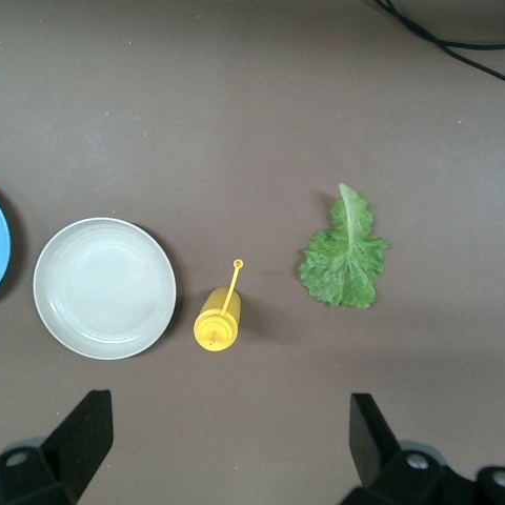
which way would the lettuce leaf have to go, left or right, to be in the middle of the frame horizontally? left
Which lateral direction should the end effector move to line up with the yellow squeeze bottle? left
